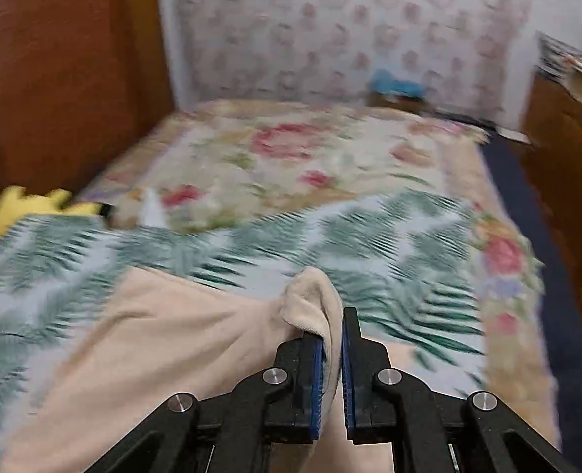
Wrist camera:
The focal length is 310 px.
Input: Say the depth of pixel (248, 144).
A: 9.4 inches B: 14.9 inches C: 37.3 inches D: 23.6 inches
Output: C
Input: I'm wondering how far pixel (516, 7) is from pixel (110, 141).
A: 87.3 inches B: 155.1 inches C: 275.6 inches D: 49.1 inches
Output: A
Input: What's the depth to pixel (341, 82)?
A: 68.2 inches B: 130.8 inches
Output: A
Input: Distance from camera: which is greater, pixel (578, 146) or pixel (379, 105)?
A: pixel (578, 146) B: pixel (379, 105)
Output: B
Input: Could you estimate how far pixel (516, 7) is from the camera?
A: 123.6 inches B: 25.1 inches C: 72.6 inches D: 42.7 inches
Output: D
Input: How far is pixel (399, 122) from where the picture was taken?
A: 30.0 inches B: 42.5 inches C: 21.2 inches
Output: B
